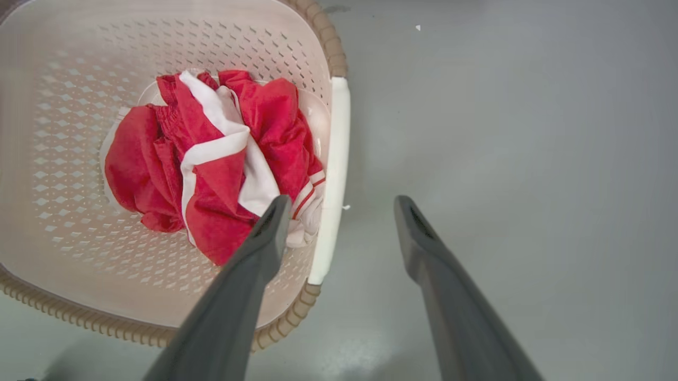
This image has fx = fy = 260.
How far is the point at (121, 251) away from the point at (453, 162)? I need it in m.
Around 0.362m.

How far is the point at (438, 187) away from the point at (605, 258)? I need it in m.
Around 0.195m.

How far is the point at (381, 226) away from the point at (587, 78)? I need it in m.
Around 0.270m.

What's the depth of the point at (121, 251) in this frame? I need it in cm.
Around 26.3cm.

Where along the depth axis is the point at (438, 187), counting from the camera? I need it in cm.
Around 29.0cm.

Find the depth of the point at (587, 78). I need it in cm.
Around 26.8cm.

